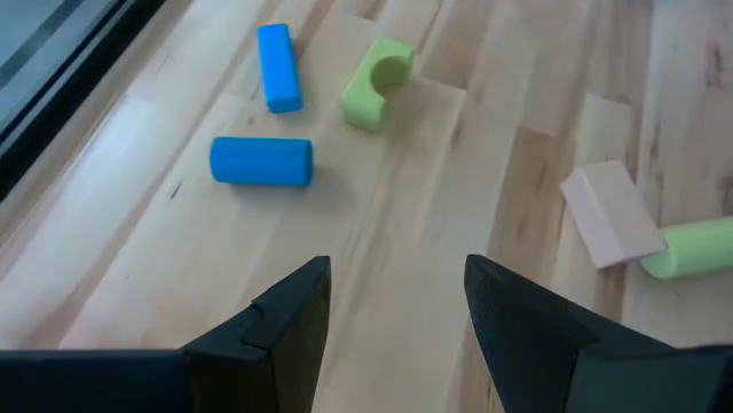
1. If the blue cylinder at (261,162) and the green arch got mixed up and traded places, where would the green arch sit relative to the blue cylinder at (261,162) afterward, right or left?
left
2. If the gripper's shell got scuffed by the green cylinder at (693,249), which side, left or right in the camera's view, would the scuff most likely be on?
right
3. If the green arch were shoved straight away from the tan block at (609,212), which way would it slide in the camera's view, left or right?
left
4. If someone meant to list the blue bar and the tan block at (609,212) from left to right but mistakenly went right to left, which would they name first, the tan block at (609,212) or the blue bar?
the tan block
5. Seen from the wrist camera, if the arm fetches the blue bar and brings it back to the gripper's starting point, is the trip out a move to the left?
yes
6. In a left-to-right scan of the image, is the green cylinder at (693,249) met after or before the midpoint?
after
